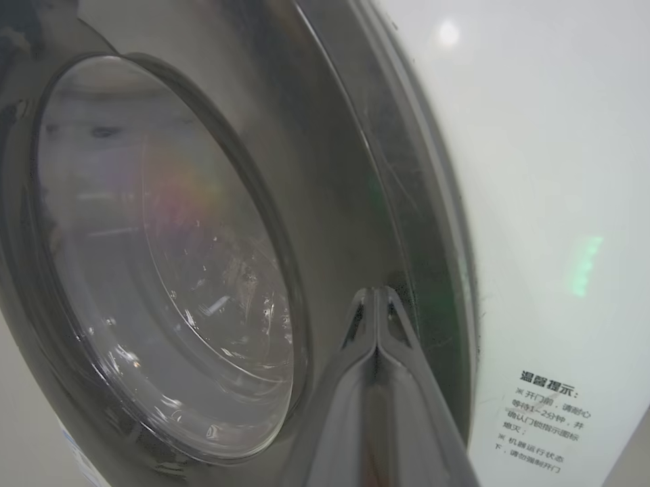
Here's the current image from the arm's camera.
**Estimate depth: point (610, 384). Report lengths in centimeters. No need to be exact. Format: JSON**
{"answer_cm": 13}

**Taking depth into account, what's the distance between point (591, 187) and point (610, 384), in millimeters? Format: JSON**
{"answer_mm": 88}

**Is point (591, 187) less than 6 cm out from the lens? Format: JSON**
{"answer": false}

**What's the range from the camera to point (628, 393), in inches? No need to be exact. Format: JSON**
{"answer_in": 5}

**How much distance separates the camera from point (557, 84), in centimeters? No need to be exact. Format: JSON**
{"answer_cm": 11}

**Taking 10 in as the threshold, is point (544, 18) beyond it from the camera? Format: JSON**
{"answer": false}

